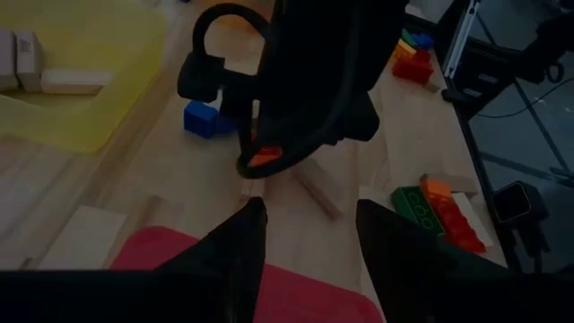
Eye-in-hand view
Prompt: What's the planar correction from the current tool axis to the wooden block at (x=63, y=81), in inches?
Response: The alignment correction needed for the wooden block at (x=63, y=81) in the end effector's frame is 10.0 inches left and 1.3 inches up.

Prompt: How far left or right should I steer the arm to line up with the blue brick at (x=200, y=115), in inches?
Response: Roughly 4.2 inches left for the blue brick at (x=200, y=115).

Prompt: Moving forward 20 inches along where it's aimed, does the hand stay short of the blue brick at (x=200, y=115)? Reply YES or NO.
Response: NO.

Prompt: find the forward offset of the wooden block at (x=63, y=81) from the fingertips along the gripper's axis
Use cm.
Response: Something like 22.4 centimeters.

